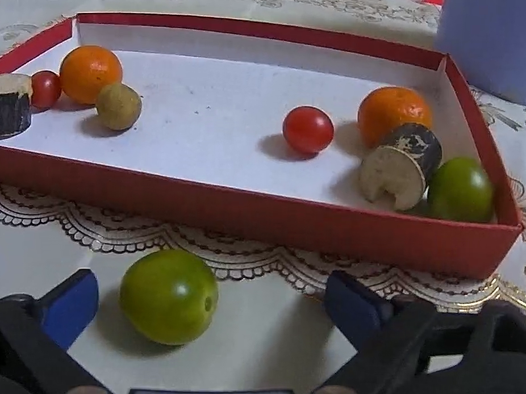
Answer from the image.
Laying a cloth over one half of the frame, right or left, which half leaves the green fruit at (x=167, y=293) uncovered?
right

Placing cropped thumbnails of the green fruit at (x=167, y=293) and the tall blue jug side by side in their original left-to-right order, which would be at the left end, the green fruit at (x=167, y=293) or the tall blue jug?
the green fruit

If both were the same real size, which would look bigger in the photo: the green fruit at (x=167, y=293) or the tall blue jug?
the green fruit

